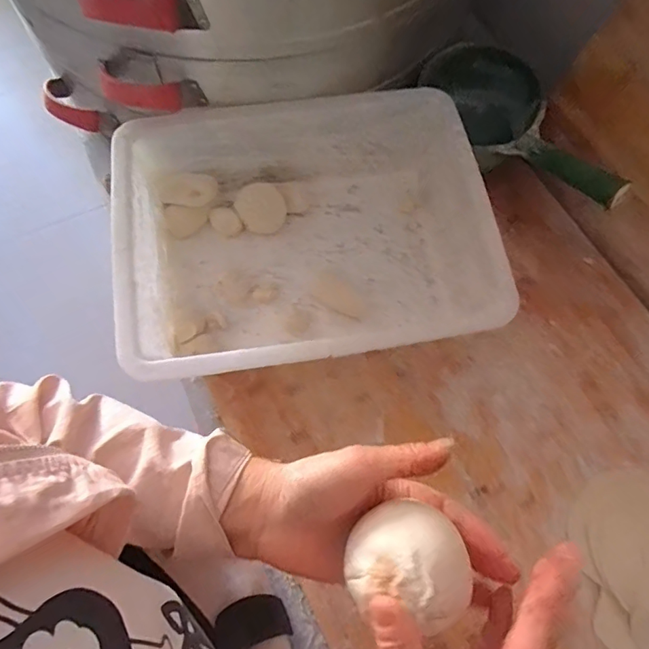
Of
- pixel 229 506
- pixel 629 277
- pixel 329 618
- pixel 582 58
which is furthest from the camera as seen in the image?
pixel 629 277

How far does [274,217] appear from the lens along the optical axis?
65.7cm

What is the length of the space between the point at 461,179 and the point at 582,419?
33.9 centimetres

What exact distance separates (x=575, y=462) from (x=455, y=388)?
0.163 meters

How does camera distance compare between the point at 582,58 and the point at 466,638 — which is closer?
the point at 466,638

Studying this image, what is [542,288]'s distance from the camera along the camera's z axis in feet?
2.246

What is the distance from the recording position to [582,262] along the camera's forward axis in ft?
2.310

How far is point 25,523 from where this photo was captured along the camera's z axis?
0.185 meters

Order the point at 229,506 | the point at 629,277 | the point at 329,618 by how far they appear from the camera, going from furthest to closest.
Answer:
1. the point at 629,277
2. the point at 329,618
3. the point at 229,506

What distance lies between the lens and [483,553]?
0.280 m

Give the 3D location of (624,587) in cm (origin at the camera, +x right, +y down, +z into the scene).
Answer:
(32.5, 28.4, 51.7)

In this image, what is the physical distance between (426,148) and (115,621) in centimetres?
62.6

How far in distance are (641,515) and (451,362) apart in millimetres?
276

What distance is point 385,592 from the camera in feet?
0.816

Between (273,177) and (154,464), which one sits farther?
(273,177)

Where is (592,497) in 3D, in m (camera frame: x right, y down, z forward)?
(0.315, 0.204, 0.561)

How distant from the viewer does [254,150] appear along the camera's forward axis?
63.3 cm

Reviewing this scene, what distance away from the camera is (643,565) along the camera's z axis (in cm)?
53.0

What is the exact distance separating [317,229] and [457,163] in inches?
7.98

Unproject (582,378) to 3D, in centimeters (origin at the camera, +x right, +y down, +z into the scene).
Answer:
(33.7, 7.0, 62.4)

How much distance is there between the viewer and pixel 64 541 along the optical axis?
22.9 centimetres

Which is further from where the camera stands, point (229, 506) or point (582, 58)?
point (582, 58)

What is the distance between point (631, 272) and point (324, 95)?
497mm
